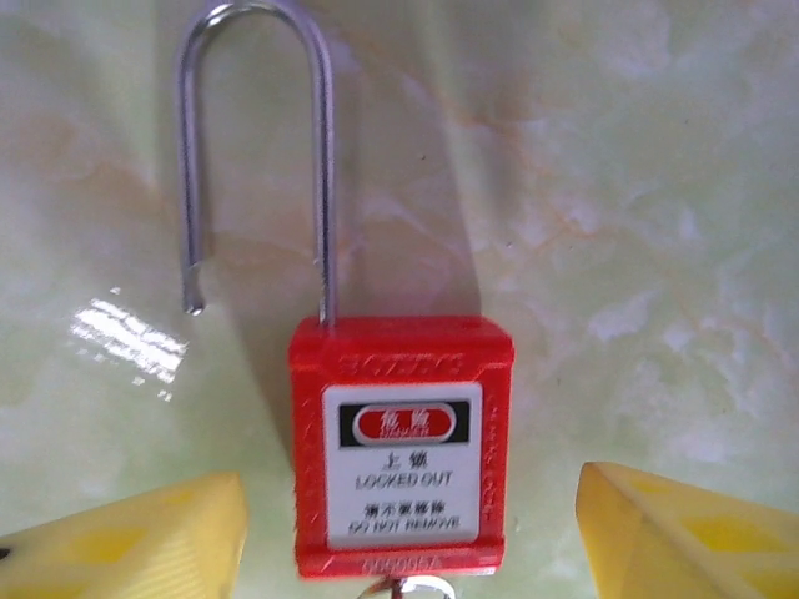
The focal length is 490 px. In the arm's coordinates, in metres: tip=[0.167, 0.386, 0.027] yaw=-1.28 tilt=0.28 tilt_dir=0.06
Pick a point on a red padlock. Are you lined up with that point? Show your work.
Red padlock: at (401, 463)
Where the gripper would land: (412, 490)
Offset right in the image ≈ -0.002 m
Offset up in the image ≈ 0.009 m
Image right, in the arm's axes = (cos(yaw), sin(yaw)) = (cos(-1.28), sin(-1.28)) = (0.287, -0.958)
Image up, in the arm's axes = (-sin(yaw), cos(yaw)) = (0.958, 0.287)
Move = offset right · image right + offset up · image up = -0.002 · (0.287, -0.958) + 0.009 · (0.958, 0.287) = (0.008, 0.004) m
Goal = tip + move = (0.167, 0.386) + (0.008, 0.004) = (0.175, 0.390) m
Length of the move = √(0.008² + 0.004²) = 0.009 m
Lined up (within 0.02 m)? 0.009 < 0.02, so yes
